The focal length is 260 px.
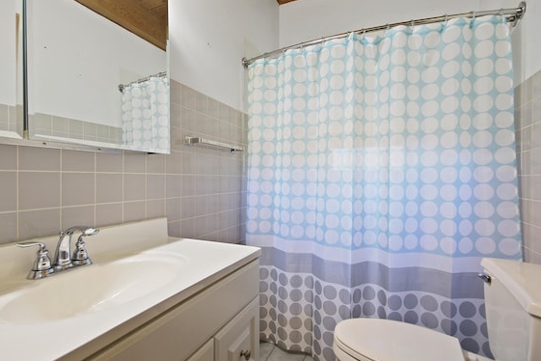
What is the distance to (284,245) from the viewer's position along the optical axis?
1629 millimetres

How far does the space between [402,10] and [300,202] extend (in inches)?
63.1

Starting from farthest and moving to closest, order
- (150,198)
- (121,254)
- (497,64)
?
1. (497,64)
2. (150,198)
3. (121,254)

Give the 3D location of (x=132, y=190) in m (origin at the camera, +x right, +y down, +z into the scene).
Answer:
(-0.54, 0.04, 0.99)

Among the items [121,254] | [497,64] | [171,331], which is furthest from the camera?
[497,64]

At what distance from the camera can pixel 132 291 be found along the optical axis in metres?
0.78

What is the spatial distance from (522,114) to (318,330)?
58.4 inches

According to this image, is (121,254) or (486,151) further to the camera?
(486,151)

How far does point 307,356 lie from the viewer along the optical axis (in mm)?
1620

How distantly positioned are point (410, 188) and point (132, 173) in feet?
4.29

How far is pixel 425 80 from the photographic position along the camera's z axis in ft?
4.44

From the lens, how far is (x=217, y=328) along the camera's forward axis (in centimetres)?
73

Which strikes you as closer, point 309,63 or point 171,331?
point 171,331

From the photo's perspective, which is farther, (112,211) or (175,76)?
(175,76)

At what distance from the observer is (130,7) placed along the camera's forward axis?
0.99 meters

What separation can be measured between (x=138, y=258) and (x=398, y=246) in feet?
4.02

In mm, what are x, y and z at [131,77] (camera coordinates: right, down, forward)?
(-542, -400, 989)

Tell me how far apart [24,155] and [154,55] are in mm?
624

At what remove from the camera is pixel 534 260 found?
118 cm

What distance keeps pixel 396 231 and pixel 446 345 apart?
504mm

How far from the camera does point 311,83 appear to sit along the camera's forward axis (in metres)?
1.56

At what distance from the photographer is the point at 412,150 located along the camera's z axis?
4.50 ft

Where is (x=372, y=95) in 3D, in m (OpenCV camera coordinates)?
(0.55, -0.47, 1.45)
